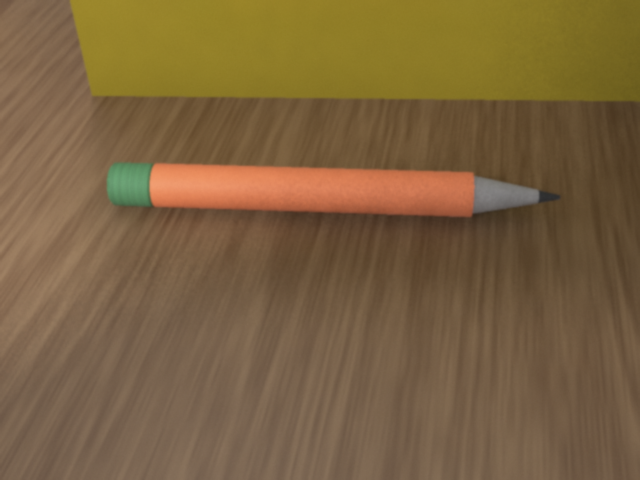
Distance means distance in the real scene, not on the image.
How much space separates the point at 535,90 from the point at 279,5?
0.103 m

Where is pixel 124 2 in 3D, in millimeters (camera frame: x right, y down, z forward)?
(-72, -87, 304)

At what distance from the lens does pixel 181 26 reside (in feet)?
1.013

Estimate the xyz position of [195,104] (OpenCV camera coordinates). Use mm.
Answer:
(-49, -53, 324)

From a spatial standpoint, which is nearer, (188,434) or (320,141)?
(188,434)

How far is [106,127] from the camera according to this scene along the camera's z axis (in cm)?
31.3

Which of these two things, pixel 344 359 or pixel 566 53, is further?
pixel 566 53

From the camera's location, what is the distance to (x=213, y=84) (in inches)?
12.76

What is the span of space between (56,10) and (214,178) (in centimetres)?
17.9

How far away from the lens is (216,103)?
12.76 inches

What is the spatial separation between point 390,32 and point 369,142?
42 millimetres

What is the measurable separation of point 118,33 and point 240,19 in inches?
1.86

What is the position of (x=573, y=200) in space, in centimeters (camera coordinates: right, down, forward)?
(8.4, -1.3, 27.3)

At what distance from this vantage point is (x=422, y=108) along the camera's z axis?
1.044 ft

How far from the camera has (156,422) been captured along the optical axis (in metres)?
0.209

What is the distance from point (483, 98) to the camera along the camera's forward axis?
0.322 meters

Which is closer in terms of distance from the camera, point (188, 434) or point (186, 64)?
point (188, 434)

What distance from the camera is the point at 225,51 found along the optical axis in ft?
1.032

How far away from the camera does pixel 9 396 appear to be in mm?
216

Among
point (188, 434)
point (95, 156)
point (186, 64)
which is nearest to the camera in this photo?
point (188, 434)

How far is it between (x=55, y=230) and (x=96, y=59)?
8.5 centimetres

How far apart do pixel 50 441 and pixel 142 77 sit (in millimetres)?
164

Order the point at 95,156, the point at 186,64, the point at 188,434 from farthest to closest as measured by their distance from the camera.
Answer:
1. the point at 186,64
2. the point at 95,156
3. the point at 188,434
